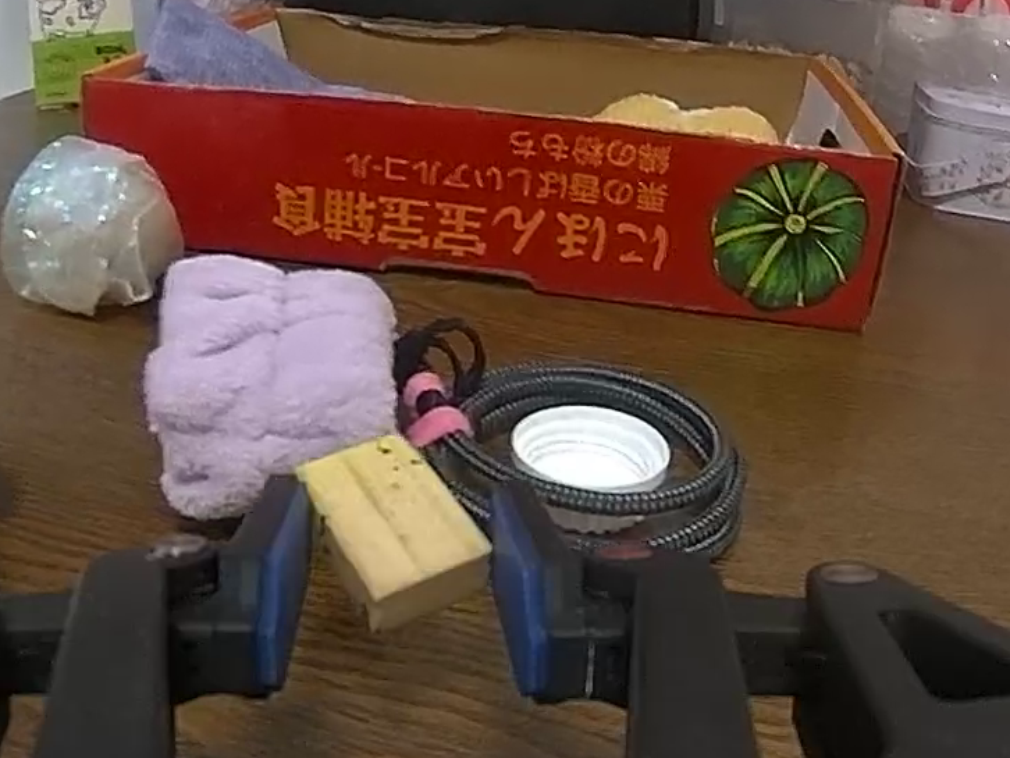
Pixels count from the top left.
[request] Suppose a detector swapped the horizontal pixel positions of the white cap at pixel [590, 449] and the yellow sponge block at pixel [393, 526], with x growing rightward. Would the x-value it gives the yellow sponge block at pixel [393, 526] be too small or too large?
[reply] too large
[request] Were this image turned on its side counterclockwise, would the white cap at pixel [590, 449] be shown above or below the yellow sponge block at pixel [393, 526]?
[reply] above
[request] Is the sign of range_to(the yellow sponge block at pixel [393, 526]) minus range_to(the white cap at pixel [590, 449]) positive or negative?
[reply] negative
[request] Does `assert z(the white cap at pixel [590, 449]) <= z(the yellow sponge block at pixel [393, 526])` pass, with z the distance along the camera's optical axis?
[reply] no
